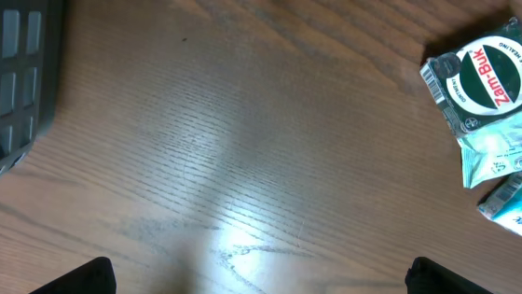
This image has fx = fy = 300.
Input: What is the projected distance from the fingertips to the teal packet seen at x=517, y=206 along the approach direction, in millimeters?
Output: 147 mm.
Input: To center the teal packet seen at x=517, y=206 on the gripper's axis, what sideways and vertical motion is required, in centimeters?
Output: Right by 22.5 cm, down by 7.1 cm.
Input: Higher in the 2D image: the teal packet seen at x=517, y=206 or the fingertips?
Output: The teal packet seen at x=517, y=206.
